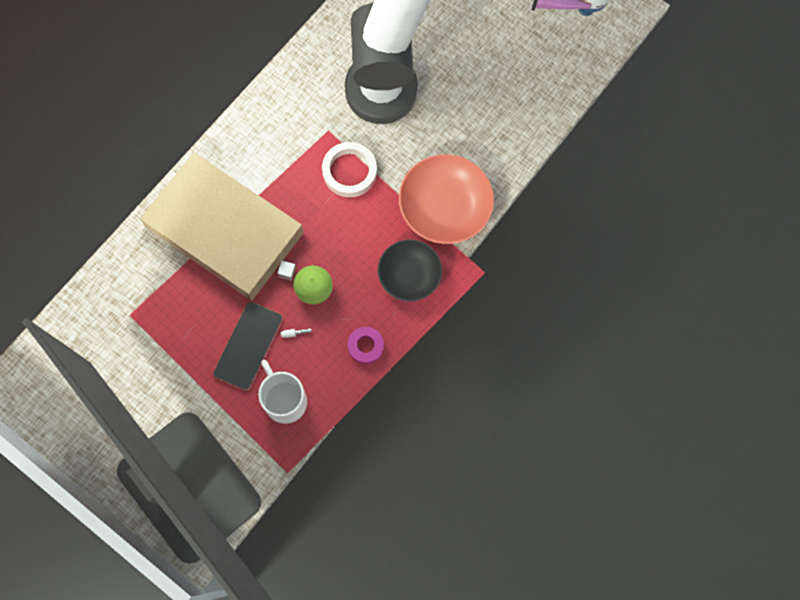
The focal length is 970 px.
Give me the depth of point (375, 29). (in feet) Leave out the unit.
5.3
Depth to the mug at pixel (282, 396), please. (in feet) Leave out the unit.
5.6
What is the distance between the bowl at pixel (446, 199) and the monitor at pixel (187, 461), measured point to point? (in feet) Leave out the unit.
2.2
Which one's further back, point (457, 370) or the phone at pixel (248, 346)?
point (457, 370)
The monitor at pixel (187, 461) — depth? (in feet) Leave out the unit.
5.5
